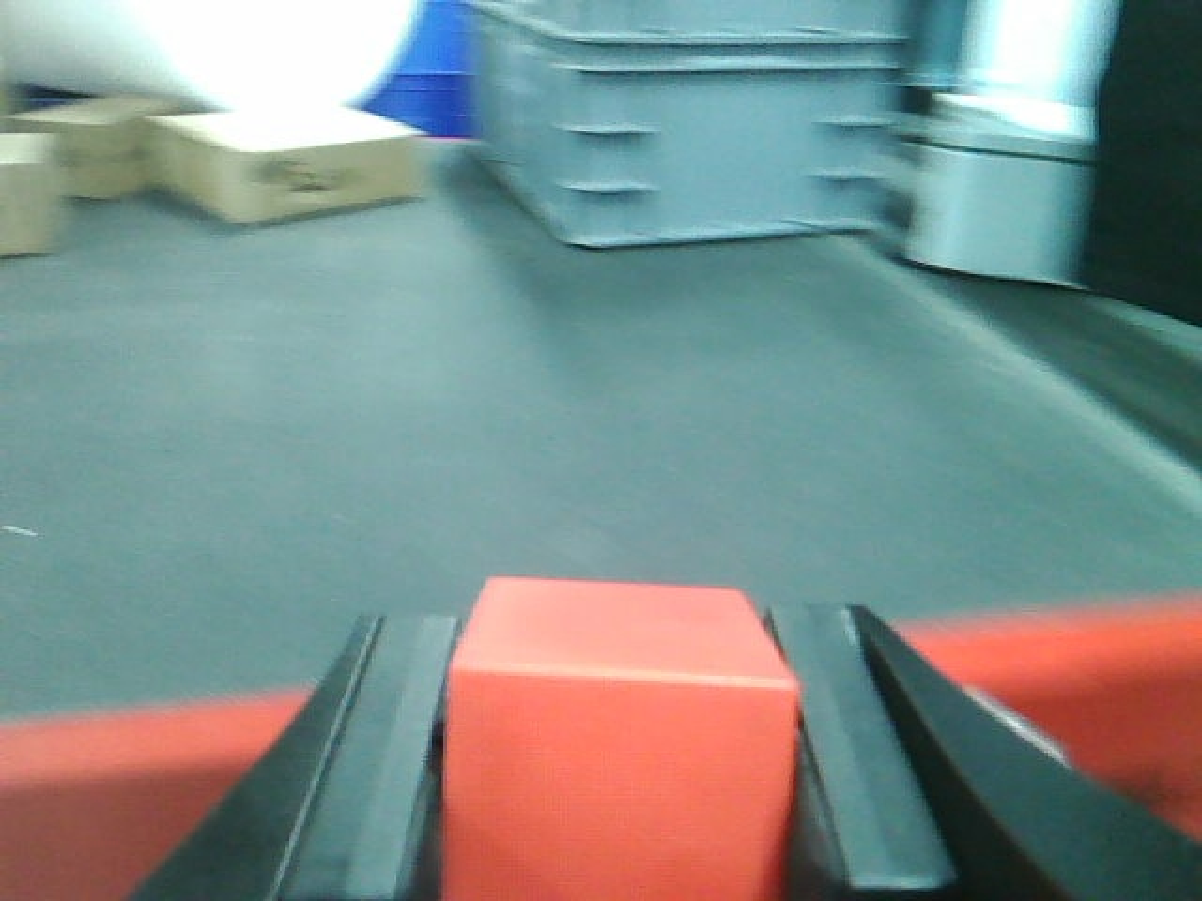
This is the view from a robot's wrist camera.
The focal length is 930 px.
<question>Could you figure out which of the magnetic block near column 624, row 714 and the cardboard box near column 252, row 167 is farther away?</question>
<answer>cardboard box</answer>
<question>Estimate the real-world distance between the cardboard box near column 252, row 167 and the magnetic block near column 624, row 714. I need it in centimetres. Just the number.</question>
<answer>110.3</answer>
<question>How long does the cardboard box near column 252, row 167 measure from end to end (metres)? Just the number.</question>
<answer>0.335</answer>
